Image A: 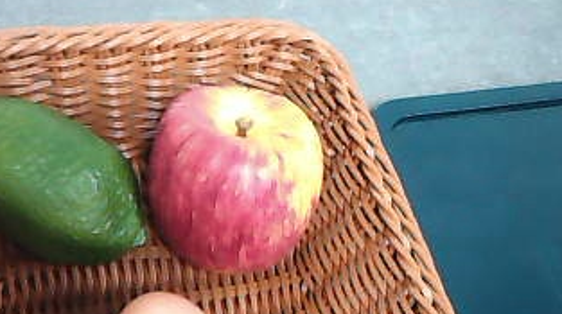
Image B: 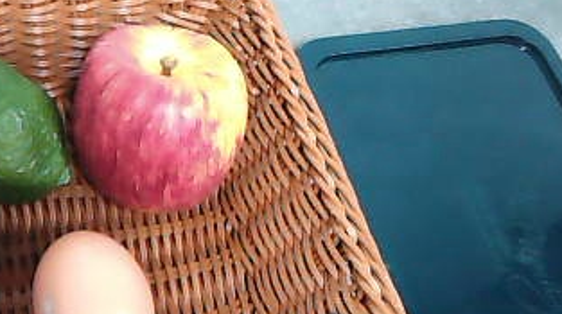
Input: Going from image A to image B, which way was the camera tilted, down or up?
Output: down
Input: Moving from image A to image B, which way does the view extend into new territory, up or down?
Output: down
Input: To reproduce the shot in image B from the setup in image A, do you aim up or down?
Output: down
